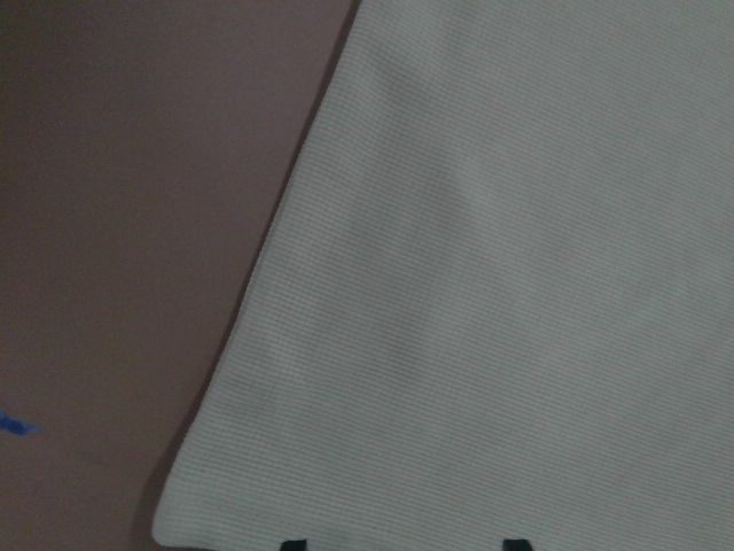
How far is the spot at 687,116 away from the spot at 109,207 in cm? Leave out the unit.
23.2
Can you measure the spot at 496,70 to the spot at 631,162 in cm? Leave out the unit.
6.8
How far does the camera sit from the spot at 666,334 in cm? Leave out the unit.
22.5
I want to know how far the spot at 109,207 is from the camera. [cm] Leave out the unit.
19.0
Which of these two is further from the camera: the spot at 687,116, the spot at 169,532?
spot at 687,116
